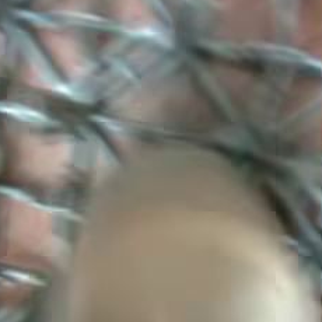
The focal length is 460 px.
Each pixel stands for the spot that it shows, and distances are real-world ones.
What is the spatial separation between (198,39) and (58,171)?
3.23 inches

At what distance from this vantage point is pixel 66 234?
202 millimetres

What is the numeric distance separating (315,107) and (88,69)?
96 mm

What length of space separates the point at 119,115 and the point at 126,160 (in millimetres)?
20

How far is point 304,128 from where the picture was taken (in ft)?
0.634

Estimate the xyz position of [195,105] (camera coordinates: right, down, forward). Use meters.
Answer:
(0.014, -0.023, 0.197)

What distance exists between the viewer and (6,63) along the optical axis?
19.7 centimetres

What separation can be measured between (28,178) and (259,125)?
0.338 feet

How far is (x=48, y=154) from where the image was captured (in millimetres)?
201

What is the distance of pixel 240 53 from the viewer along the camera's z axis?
0.635 ft

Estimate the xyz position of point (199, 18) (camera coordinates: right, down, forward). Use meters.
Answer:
(0.016, -0.059, 0.194)

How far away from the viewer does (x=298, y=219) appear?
0.637ft

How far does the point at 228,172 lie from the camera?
0.193 m

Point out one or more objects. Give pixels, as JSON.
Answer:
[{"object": "whitish cup", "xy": [184, 279]}]

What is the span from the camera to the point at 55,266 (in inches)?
7.96
